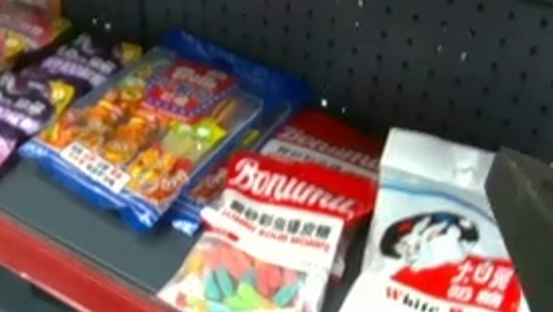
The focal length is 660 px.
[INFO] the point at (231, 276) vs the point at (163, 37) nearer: The point at (231, 276)
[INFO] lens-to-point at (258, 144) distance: 0.66 m
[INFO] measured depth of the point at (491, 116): 0.64 m
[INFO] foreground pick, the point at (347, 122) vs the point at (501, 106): The point at (501, 106)
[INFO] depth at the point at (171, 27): 0.76 m
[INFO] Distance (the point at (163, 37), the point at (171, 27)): 0.02 m
